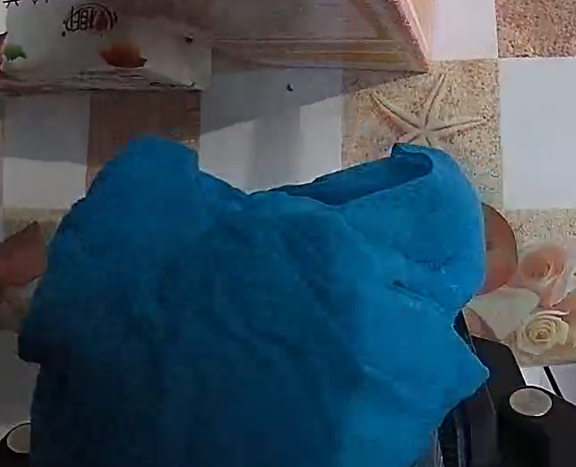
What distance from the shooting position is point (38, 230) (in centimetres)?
27.9

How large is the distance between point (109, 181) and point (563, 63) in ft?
0.629

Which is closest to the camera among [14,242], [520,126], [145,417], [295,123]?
[145,417]

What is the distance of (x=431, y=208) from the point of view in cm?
7.8

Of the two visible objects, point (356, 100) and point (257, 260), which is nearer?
point (257, 260)

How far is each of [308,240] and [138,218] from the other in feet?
0.072

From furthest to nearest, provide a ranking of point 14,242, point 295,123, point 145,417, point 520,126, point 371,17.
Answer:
1. point 14,242
2. point 295,123
3. point 520,126
4. point 371,17
5. point 145,417

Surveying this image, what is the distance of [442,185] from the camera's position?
8.0 centimetres

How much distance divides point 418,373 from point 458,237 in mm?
24

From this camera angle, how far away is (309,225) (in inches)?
2.57

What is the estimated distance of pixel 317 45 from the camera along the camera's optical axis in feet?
0.571

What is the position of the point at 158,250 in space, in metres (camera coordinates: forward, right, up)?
(0.065, -0.016, -0.002)

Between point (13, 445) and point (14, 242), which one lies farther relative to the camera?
point (14, 242)

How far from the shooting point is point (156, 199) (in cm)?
7.0

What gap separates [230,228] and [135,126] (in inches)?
8.15

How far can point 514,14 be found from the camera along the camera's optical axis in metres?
0.198

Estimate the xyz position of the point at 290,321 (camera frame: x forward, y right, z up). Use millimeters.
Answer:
(60, 0, -10)

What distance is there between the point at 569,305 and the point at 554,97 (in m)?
0.086

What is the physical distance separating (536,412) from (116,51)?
174 mm

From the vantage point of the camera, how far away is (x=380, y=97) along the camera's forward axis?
8.64 inches

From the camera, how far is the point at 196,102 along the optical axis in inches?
9.62

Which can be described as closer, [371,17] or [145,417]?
[145,417]

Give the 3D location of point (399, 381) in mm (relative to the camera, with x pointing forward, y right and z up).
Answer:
(62, 13, -18)
